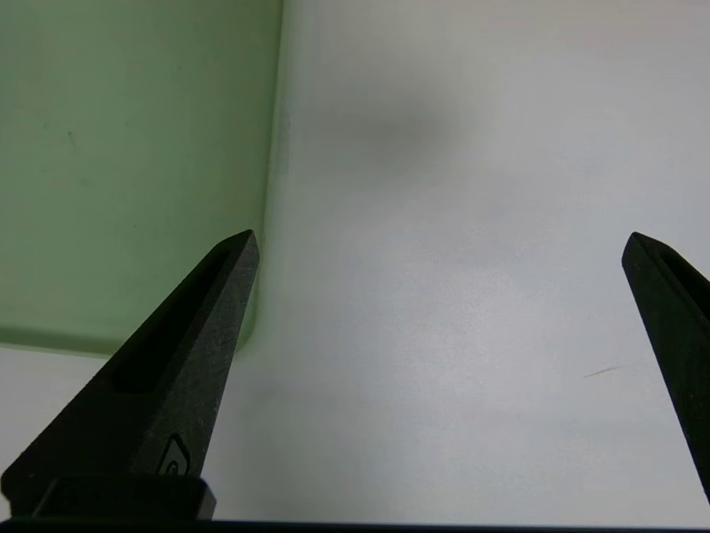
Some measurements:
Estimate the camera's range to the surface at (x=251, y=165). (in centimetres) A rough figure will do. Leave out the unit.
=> 26
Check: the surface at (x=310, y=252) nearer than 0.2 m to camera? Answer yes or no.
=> no
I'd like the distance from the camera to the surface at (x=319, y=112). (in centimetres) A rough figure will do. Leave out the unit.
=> 26
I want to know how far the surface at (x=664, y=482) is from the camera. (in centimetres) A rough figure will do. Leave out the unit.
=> 28
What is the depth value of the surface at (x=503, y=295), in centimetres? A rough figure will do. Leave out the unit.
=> 27
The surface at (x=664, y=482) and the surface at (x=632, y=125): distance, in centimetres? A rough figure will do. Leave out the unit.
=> 22
